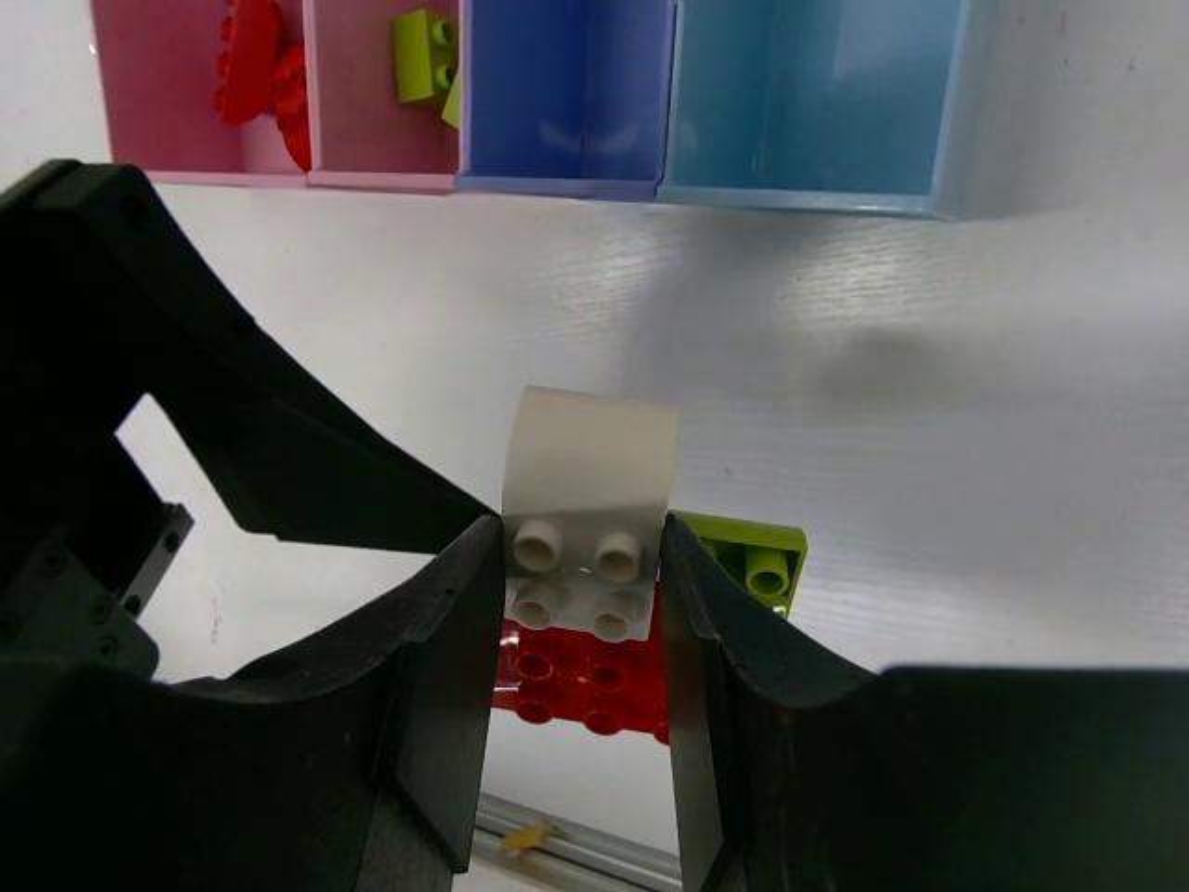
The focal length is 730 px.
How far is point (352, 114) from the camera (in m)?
0.283
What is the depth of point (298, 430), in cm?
17.0
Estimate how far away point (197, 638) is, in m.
0.545
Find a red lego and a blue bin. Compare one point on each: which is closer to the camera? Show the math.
Red lego: at (249, 32), depth ≈ 33.6 cm
Blue bin: at (567, 75), depth ≈ 27.4 cm
Compare the depths: 27.4 < 33.6
Answer: blue bin
